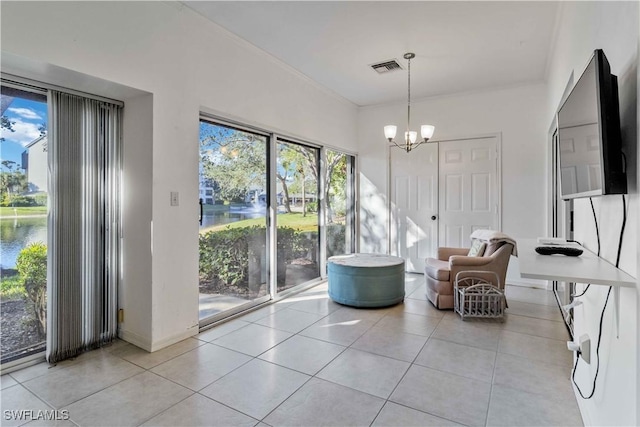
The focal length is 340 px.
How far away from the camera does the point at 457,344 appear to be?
2826mm

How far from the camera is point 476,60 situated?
4.00m

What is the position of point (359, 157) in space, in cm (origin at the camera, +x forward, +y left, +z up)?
(607, -72, 101)

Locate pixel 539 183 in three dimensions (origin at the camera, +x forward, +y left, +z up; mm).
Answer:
(4676, -3063, 419)

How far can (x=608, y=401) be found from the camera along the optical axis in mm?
1405

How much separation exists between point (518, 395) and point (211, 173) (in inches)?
121

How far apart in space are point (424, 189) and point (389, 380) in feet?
12.5

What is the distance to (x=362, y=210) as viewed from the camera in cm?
605

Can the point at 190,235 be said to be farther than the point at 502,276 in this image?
No

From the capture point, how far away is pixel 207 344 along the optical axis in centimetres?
287

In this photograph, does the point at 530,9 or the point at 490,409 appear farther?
the point at 530,9

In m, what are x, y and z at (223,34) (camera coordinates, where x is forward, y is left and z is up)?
(3.31, 0.95, 1.77)

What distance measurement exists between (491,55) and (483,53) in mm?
131

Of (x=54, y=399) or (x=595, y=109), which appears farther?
(x=54, y=399)

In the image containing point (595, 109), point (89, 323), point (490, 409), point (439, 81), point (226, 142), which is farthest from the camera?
point (439, 81)

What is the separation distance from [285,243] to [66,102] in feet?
8.89

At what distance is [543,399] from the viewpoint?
2.04 m

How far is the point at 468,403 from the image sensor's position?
201 cm

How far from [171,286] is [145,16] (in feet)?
7.20

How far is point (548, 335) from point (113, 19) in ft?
14.4

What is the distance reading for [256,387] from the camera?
2.20 m

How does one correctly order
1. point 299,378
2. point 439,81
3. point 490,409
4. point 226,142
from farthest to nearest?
point 439,81, point 226,142, point 299,378, point 490,409

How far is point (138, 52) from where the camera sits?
2600mm
